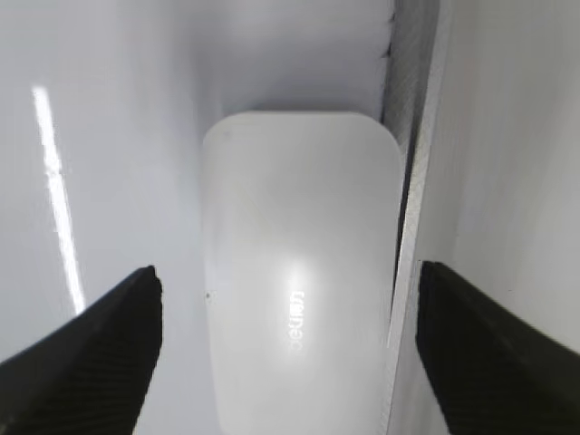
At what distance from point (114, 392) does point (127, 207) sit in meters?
0.10

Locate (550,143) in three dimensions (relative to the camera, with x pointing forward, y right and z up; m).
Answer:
(0.163, 0.094, 0.021)

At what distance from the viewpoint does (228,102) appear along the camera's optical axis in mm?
158

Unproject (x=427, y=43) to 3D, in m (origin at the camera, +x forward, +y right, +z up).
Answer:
(0.153, 0.046, 0.054)

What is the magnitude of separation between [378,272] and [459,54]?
8.1 cm

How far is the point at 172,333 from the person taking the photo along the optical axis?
0.20 m

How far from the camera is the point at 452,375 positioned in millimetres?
100

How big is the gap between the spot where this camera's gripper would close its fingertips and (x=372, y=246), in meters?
0.04

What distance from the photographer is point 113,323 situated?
90 mm

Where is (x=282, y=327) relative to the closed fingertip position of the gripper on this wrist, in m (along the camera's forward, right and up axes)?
(0.028, -0.002, -0.017)

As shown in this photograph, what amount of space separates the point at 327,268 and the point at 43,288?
0.13m

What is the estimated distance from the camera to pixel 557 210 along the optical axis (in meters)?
0.17

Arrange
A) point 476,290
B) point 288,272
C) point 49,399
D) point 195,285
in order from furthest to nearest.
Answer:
point 195,285, point 288,272, point 476,290, point 49,399

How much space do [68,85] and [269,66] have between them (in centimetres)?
7.4

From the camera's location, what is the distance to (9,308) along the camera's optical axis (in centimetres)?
20.0

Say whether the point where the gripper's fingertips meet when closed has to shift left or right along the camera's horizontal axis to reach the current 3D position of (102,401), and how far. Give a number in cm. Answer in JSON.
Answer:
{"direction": "left", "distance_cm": 3.5}

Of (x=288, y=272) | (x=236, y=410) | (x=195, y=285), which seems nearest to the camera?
(x=288, y=272)

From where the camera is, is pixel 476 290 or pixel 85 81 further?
pixel 85 81

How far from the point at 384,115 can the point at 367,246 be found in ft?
0.16

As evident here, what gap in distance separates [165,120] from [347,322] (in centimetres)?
9.6

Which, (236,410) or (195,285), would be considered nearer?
(236,410)

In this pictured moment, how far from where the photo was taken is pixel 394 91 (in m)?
0.15

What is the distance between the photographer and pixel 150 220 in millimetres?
177

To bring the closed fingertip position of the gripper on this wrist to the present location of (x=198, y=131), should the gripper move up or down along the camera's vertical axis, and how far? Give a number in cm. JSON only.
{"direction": "up", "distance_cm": 5.1}

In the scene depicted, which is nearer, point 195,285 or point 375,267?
point 375,267

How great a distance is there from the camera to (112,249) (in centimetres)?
18.3

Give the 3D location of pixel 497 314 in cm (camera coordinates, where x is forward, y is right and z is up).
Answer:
(9.2, 4.2, -2.3)
